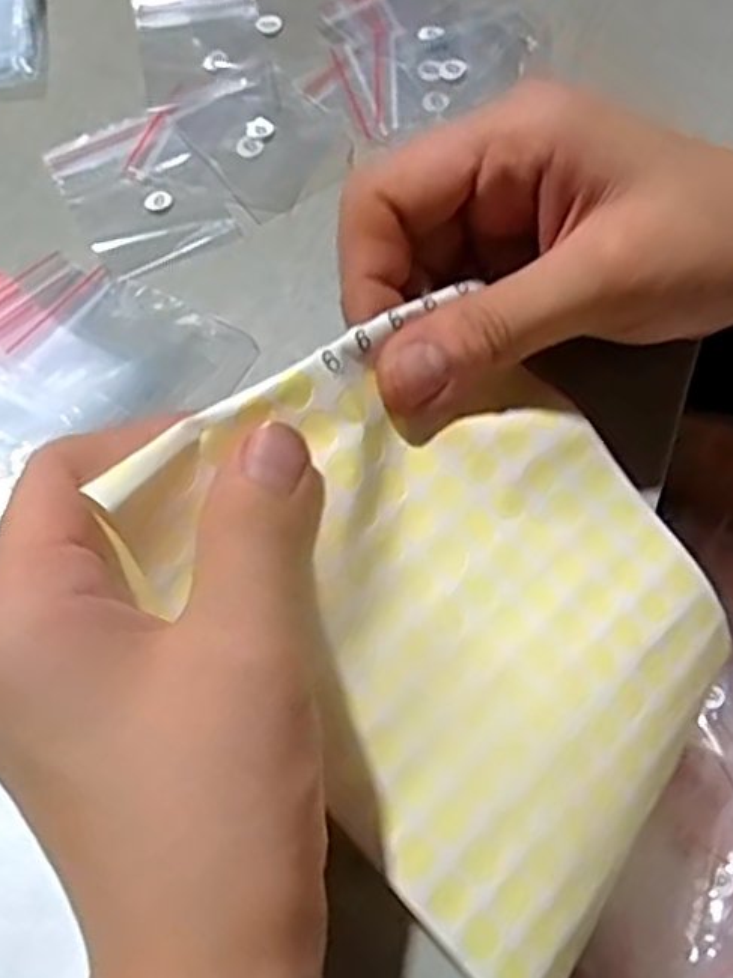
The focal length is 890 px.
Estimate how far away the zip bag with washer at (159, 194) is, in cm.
32.5
